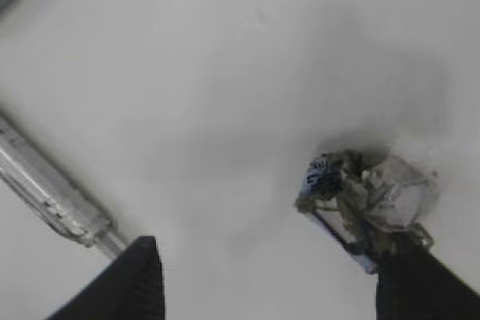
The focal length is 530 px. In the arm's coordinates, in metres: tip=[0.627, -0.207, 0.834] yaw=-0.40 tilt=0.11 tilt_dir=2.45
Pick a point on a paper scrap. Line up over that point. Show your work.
Paper scrap: pixel (367, 203)
Going straight down, the gripper lands at: (279, 166)
Gap right in the picture: about 0.025 m
Gap up in the picture: about 0.000 m
Picture right, in the arm's axes = (cos(yaw), sin(yaw)) = (cos(-0.40), sin(-0.40)) = (0.921, -0.389)
Picture up, in the arm's axes = (-sin(yaw), cos(yaw)) = (0.389, 0.921)
Move = gap right * picture right + gap up * picture up = 0.025 * (0.921, -0.389) + 0.000 * (0.389, 0.921) = (0.023, -0.010) m
New position = tip + move = (0.627, -0.207) + (0.023, -0.010) = (0.650, -0.217) m
Distance to move = sqrt(0.023^2 + (-0.010)^2) = 0.025 m
Lined up already (within 0.02 m)? 0.025 >= 0.02, so no
